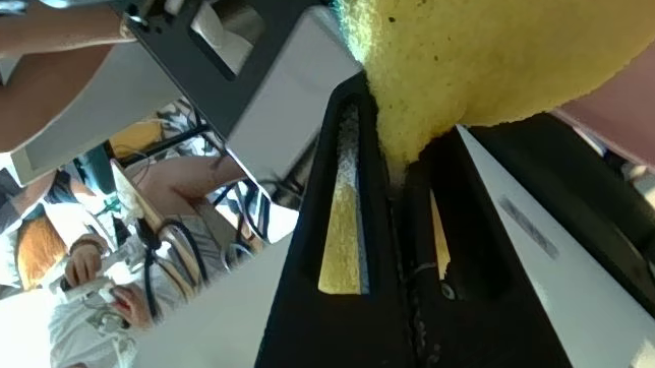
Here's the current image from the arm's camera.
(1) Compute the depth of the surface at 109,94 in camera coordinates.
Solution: Roughly 155.6 centimetres.
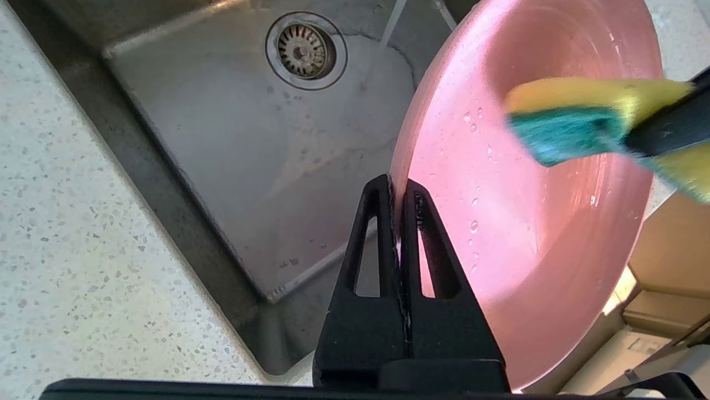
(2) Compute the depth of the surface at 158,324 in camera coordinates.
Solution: Roughly 24.3 centimetres.
